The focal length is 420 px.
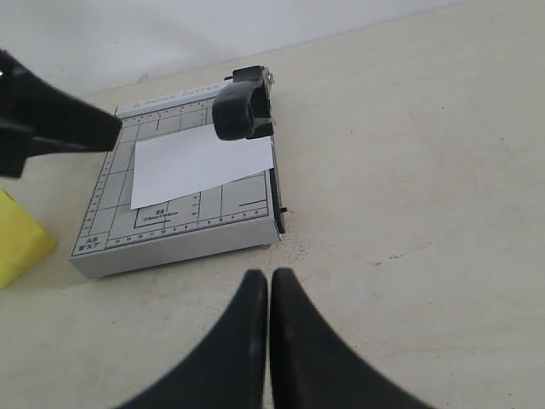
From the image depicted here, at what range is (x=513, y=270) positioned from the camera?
0.29m

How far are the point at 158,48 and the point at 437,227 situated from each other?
1.519 feet

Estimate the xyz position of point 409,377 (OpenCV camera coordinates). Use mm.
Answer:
(85, 118, 262)

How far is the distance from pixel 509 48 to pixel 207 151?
0.36 m

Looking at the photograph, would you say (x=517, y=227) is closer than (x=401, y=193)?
Yes

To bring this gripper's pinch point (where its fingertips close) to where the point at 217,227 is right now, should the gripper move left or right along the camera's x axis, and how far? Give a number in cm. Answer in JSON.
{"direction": "left", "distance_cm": 4.3}

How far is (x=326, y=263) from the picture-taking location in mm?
333

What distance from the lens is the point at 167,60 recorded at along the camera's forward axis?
62.0cm

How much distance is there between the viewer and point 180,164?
406 mm

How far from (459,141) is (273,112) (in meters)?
0.21

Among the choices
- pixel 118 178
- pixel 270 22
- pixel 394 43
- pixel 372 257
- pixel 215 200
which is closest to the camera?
pixel 372 257

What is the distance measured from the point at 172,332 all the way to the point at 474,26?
0.50m

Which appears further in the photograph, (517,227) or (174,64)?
(174,64)

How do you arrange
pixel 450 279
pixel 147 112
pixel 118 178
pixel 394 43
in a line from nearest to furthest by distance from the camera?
1. pixel 450 279
2. pixel 118 178
3. pixel 147 112
4. pixel 394 43

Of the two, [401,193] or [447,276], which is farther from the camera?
[401,193]

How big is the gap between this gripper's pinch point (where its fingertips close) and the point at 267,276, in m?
0.20

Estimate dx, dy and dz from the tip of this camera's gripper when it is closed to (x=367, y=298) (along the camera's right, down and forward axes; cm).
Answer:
(7.0, 4.9, 18.4)

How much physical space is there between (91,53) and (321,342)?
63.3 cm

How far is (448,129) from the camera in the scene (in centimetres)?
40.7

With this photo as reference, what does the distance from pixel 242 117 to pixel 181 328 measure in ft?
0.66

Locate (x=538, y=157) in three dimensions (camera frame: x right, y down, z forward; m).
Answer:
(0.226, -0.025, 0.358)

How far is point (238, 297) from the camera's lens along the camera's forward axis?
9.8cm

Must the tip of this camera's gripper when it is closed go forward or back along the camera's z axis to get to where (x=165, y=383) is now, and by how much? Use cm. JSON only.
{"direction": "back", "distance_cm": 5.5}

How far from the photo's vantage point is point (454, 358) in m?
0.26

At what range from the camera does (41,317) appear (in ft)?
1.20

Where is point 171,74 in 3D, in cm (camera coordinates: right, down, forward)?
(-15.0, -16.9, 63.5)

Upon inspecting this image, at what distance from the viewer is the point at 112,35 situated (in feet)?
1.94
